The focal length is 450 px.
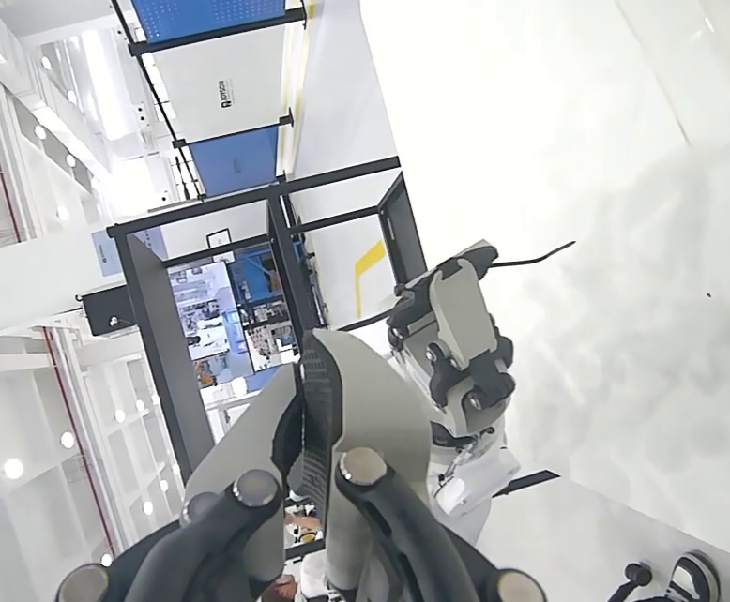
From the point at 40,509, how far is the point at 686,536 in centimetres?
405.3

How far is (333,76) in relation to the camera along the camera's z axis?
112.68 inches

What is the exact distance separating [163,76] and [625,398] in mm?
3544

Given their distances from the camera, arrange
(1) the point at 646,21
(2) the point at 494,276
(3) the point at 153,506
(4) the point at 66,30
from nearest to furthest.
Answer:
(1) the point at 646,21, (2) the point at 494,276, (4) the point at 66,30, (3) the point at 153,506

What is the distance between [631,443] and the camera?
0.341 m

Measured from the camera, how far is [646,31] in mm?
260

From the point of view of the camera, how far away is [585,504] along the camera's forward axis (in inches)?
42.05

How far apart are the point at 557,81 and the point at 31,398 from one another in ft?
14.065

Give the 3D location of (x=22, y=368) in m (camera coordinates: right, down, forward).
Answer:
(-2.775, 0.562, 3.278)

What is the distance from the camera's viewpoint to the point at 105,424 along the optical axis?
4.316 m

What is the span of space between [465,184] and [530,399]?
0.740 feet

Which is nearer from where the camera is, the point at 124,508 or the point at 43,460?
the point at 43,460

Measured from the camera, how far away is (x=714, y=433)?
27.4cm

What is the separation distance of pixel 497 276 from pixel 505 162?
11.0 centimetres

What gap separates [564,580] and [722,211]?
4.301 feet

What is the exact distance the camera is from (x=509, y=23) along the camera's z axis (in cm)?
36.8

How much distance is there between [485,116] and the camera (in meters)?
0.425

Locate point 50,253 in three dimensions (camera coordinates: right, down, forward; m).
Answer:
(-1.734, -0.246, 2.295)

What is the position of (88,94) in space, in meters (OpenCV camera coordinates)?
(-3.030, -2.235, 4.711)

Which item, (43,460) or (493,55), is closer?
(493,55)

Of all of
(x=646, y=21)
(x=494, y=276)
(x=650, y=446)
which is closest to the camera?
(x=646, y=21)

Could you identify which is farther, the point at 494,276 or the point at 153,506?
the point at 153,506

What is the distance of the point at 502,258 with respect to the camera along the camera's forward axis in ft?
1.472
